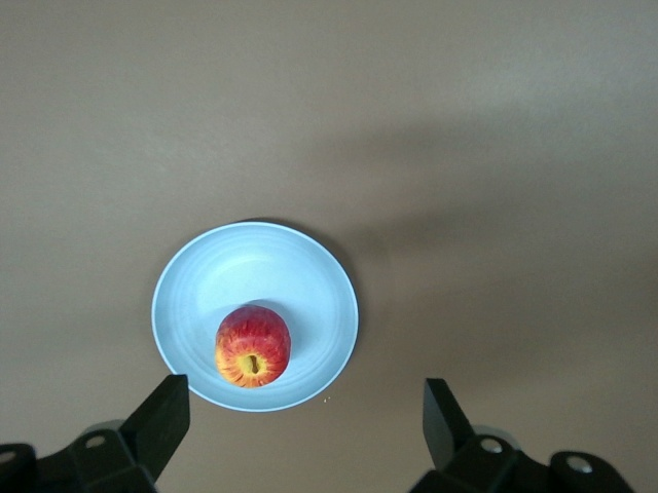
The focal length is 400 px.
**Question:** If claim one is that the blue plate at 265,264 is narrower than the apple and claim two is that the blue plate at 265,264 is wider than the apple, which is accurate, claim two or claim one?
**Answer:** claim two

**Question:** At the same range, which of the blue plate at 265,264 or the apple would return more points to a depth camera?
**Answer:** the blue plate

